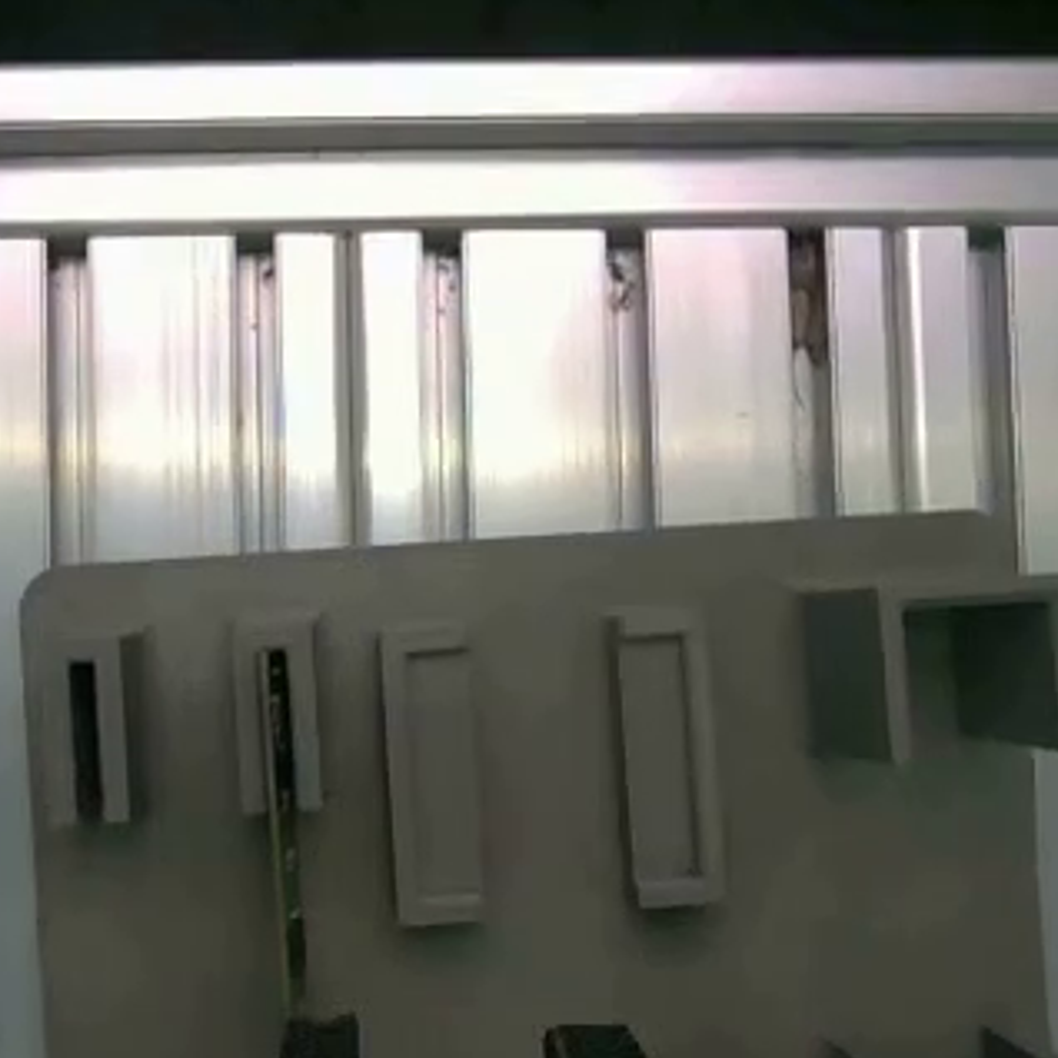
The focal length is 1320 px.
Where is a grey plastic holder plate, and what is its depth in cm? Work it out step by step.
Position in the image: (806, 896)
Endpoints: (49, 969), (1036, 910)
Span in the image = √((1036 − 49)² + (969 − 910)²) = 989 px
Real span ≈ 20.5 cm
Distance from the camera = focal length × real span / span in the image = 1320 × 20.5 / 989 = 27.4 cm
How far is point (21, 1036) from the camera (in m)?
0.272
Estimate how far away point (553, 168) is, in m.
0.285
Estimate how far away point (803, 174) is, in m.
0.286
